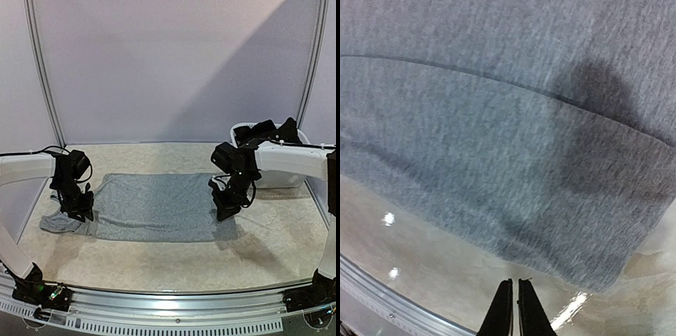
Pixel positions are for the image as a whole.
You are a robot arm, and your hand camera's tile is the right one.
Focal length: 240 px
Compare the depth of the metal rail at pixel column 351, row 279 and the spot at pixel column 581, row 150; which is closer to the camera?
The spot at pixel column 581, row 150
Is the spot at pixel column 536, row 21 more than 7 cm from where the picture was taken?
Yes
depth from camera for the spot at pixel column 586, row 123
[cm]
11.5 cm
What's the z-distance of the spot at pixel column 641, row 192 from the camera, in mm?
120 mm
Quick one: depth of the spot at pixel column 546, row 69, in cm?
10.9 cm
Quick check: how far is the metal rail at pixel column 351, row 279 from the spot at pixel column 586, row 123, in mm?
394 mm
